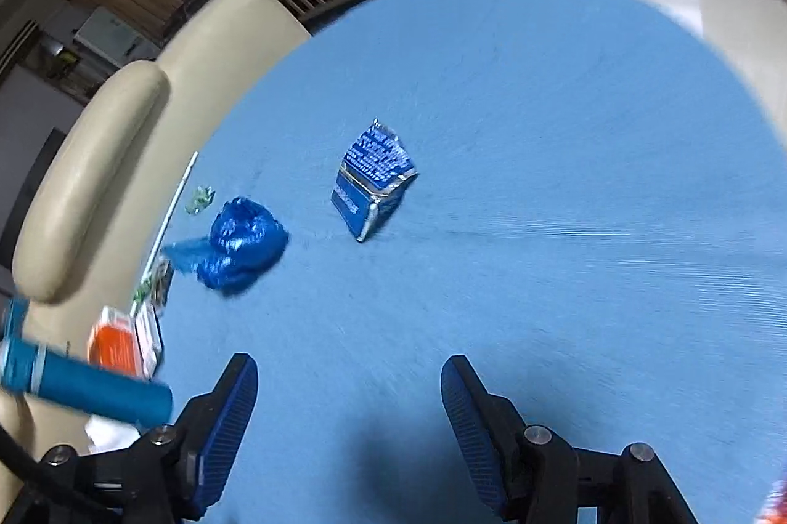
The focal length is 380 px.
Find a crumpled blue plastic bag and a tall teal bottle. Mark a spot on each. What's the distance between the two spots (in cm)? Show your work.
Crumpled blue plastic bag: pixel (241, 245), depth ≈ 33.6 cm
Tall teal bottle: pixel (84, 383), depth ≈ 31.6 cm
Difference in the image plane ≈ 23.3 cm
Depth difference = 33.6 − 31.6 = 2.0 cm
Distance = √(difference in the image plane² + depth difference²) = √(23.3² + 2.0²) = 23.4 cm
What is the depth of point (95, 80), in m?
3.24
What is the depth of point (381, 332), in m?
0.25
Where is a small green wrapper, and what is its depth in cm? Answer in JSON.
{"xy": [199, 199], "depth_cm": 54.6}
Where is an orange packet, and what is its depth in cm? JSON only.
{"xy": [112, 350], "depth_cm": 44.3}
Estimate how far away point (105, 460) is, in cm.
6.9
